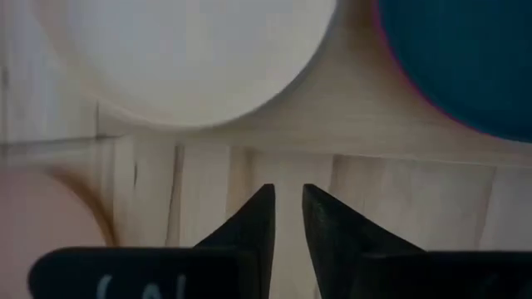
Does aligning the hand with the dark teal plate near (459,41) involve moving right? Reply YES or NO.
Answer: YES
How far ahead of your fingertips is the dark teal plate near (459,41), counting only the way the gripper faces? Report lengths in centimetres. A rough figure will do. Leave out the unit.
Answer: 9
